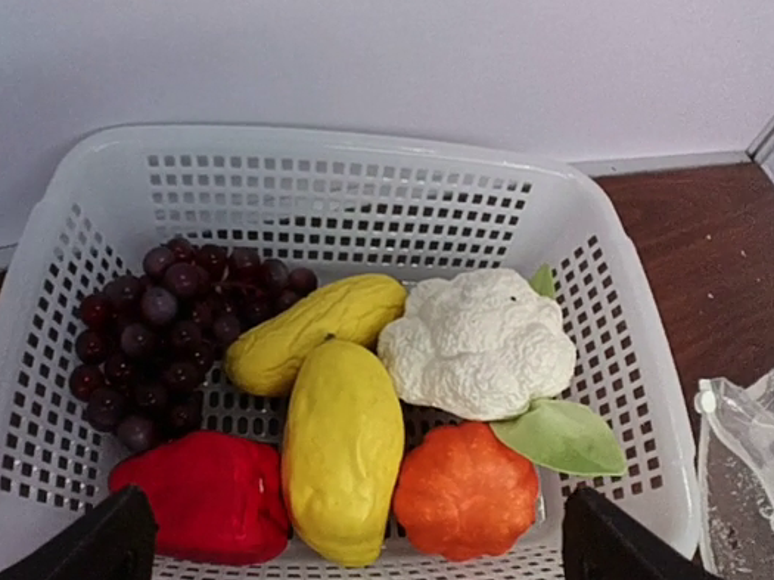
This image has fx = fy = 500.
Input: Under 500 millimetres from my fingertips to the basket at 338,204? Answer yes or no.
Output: Yes.
